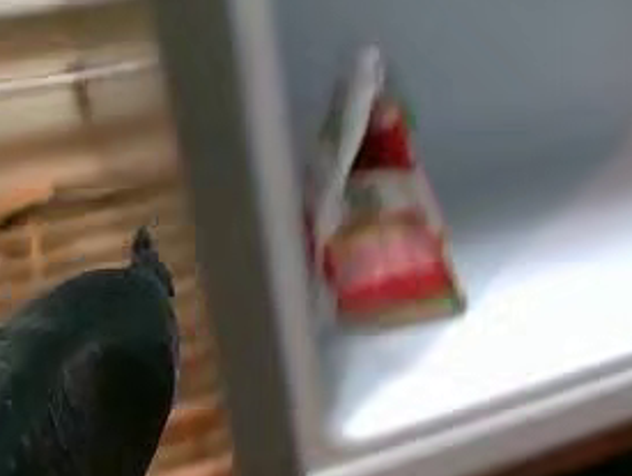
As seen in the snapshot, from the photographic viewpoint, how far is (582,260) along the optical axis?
436 millimetres

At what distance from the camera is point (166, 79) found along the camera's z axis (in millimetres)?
263

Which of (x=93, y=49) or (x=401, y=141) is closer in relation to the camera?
(x=401, y=141)

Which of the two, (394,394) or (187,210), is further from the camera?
(394,394)

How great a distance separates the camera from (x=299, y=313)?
12.11 inches

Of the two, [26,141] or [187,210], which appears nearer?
[187,210]

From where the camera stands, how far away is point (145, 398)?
93 millimetres

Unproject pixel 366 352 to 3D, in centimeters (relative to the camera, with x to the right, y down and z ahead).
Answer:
(2.1, 4.8, 38.4)

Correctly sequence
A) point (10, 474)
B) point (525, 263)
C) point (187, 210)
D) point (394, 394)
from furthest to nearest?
point (525, 263) > point (394, 394) > point (187, 210) > point (10, 474)

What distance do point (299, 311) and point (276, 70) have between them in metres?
0.081

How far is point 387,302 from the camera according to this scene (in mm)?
391

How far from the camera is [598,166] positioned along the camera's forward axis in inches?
20.94

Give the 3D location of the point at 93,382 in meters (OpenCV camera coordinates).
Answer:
(-0.019, 0.012, 0.080)

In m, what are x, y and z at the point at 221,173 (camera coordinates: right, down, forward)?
(-0.028, -0.019, 0.278)

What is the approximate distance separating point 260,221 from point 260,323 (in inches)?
1.39

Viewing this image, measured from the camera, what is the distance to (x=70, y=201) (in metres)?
0.665

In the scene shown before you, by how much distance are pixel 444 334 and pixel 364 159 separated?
8.2cm

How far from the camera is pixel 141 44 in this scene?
0.285 meters

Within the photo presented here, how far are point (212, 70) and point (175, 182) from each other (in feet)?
0.143

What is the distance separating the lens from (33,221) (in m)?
0.647

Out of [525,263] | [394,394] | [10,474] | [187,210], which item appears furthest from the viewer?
[525,263]

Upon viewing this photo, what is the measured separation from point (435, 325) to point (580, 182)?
6.62 inches

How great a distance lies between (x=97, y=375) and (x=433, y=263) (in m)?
0.319
